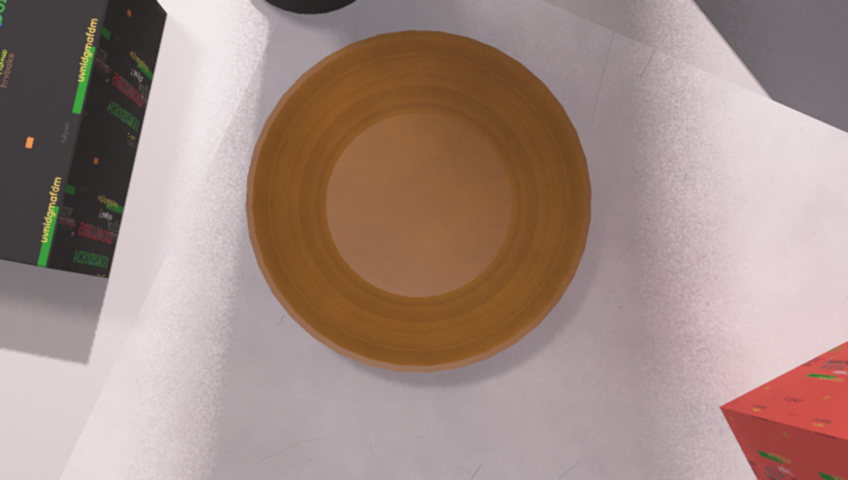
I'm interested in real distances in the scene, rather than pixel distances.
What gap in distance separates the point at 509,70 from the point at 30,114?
20.8cm

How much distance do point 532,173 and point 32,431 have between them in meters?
0.264

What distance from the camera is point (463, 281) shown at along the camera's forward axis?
436 mm

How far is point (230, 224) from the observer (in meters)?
0.443

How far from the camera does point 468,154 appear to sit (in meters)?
0.442

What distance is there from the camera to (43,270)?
0.441 metres

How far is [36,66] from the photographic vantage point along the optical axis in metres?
0.375

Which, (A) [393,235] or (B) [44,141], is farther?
(A) [393,235]

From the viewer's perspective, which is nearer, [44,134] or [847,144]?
[44,134]

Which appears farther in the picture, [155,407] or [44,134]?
[155,407]

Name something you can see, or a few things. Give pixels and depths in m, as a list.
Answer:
- plate [418, 201]: 0.440 m

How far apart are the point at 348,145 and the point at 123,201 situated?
0.110 metres

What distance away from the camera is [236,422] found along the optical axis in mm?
434

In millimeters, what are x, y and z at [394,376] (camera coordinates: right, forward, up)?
(-14, 436, -64)

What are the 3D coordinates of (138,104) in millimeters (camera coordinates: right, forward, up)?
(-135, 436, 64)

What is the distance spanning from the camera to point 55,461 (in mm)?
432

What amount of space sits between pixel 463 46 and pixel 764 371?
209 mm

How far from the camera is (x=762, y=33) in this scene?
53.57 inches
